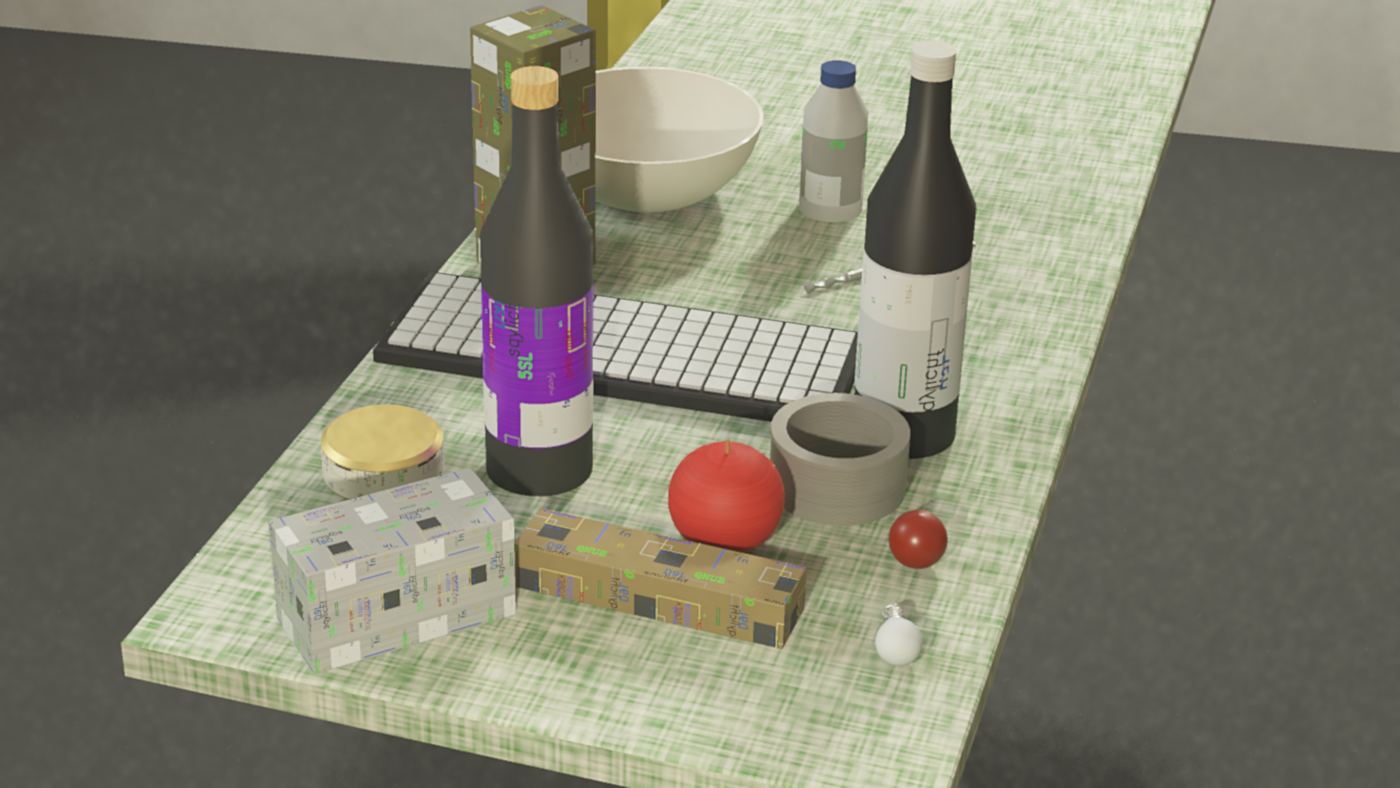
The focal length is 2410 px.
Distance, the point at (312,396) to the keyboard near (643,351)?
~165 centimeters.
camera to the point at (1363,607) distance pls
~302 centimeters.
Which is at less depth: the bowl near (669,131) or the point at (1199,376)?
The bowl near (669,131).
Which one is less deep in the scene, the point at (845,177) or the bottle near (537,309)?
The bottle near (537,309).
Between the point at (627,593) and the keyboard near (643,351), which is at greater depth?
The keyboard near (643,351).
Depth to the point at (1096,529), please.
~315 centimeters.
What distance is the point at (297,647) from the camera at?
~152 centimeters.
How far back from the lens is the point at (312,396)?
~339 centimeters.
